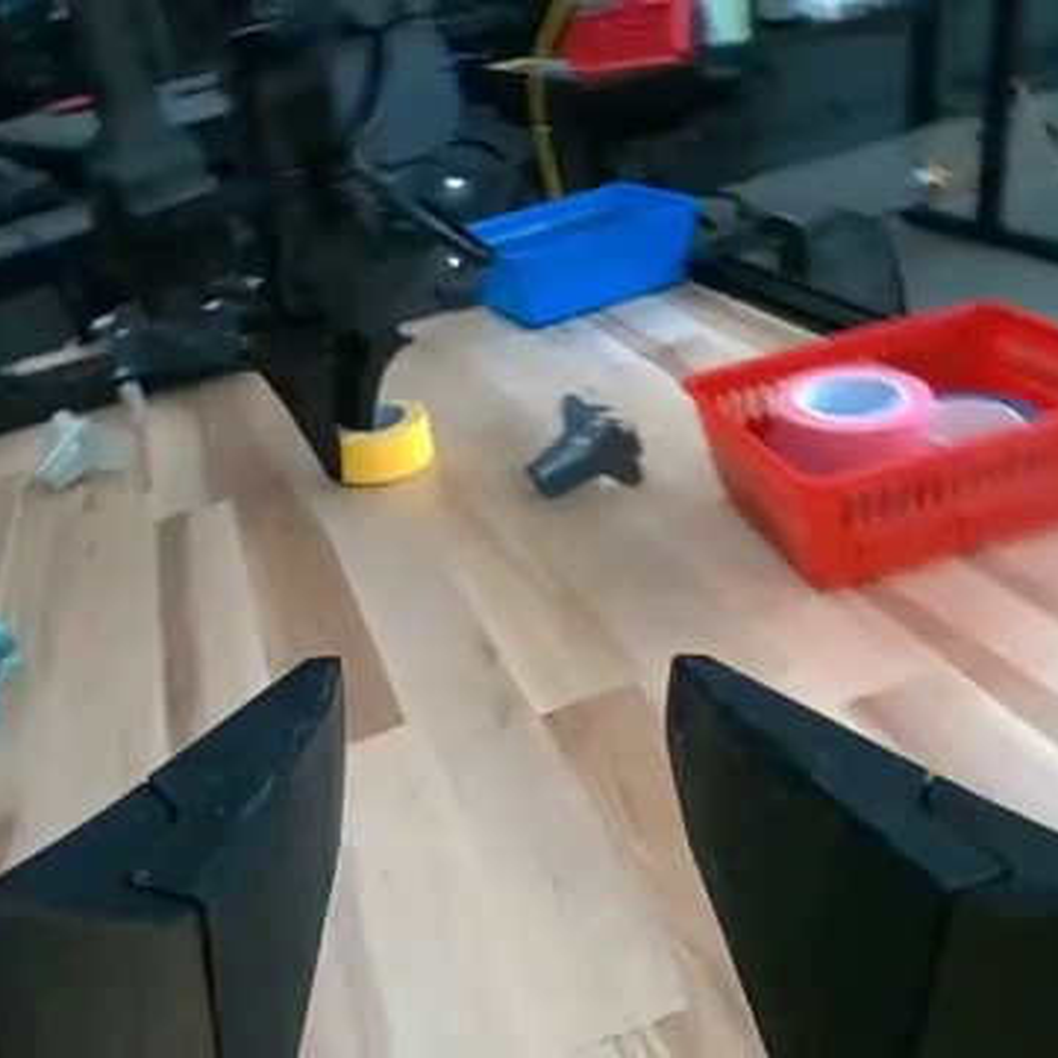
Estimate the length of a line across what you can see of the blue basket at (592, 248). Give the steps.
Real size ≈ 15.6 cm
Edge pixels: (484, 282), (695, 220)
Size in the image = √((695 − 484)² + (282 − 220)²) = 220 px
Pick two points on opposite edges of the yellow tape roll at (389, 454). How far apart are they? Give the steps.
Real size ≈ 5.0 cm
Edge pixels: (342, 445), (433, 445)
Size in the image = 433 − 342 = 91 px
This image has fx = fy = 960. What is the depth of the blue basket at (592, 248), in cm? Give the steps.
Depth = focal length × real size ÷ size in the image = 960 × 15.6 ÷ 220 = 68.1 cm
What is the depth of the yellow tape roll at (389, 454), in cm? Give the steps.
Depth = focal length × real size ÷ size in the image = 960 × 5.0 ÷ 91 = 52.7 cm
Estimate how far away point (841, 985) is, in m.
0.071
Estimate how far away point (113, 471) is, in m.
0.605
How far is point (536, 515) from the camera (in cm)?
45.7
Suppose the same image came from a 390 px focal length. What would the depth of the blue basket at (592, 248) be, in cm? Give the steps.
Depth = focal length × real size ÷ size in the image = 390 × 15.6 ÷ 220 = 27.7 cm
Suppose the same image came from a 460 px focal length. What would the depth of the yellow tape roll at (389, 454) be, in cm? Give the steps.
Depth = focal length × real size ÷ size in the image = 460 × 5.0 ÷ 91 = 25.3 cm
